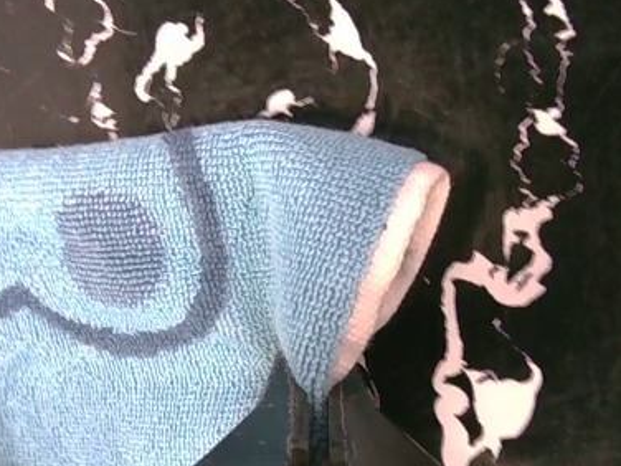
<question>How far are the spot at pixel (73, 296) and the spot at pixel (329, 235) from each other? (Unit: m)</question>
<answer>The distance is about 0.07 metres.</answer>
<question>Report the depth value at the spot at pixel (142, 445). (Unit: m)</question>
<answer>I'd say 0.16 metres.</answer>
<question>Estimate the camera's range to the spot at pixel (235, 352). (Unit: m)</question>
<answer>Maybe 0.15 metres.</answer>
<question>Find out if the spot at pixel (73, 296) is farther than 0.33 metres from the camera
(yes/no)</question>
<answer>no</answer>
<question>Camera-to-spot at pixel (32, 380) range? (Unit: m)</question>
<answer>That's 0.17 metres.</answer>
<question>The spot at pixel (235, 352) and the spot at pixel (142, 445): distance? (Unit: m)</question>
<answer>roughly 0.04 metres</answer>
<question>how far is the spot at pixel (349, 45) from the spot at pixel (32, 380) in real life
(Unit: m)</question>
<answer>roughly 0.12 metres</answer>
